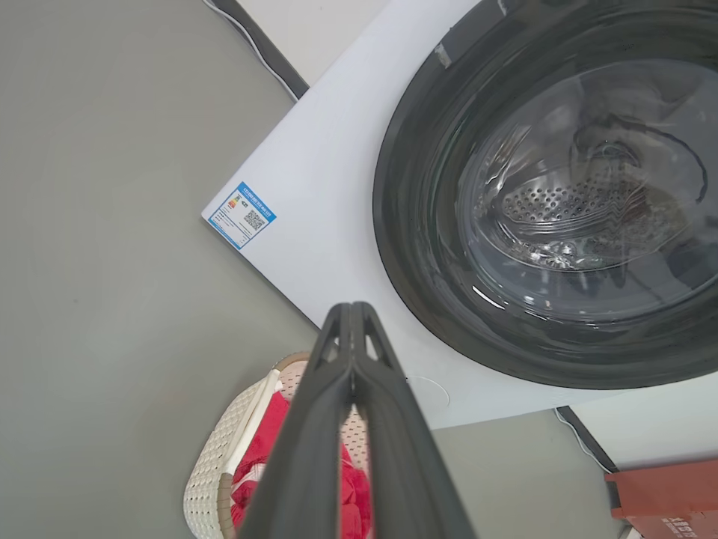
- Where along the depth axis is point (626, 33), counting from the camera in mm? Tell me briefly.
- About 308 mm from the camera.
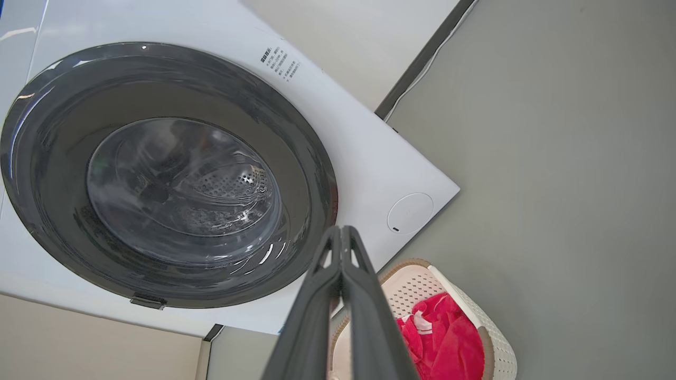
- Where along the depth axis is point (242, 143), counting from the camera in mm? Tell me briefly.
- About 416 mm from the camera.
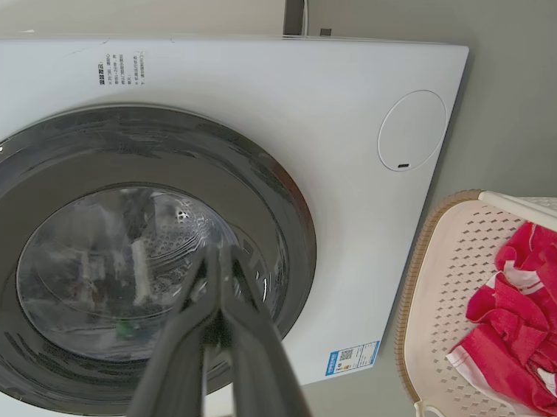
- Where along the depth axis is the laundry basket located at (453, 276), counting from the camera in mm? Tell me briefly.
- About 486 mm from the camera.
